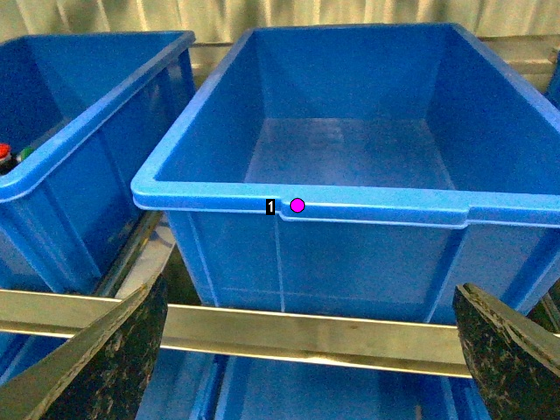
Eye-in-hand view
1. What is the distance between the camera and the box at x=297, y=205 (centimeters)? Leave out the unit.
23.0
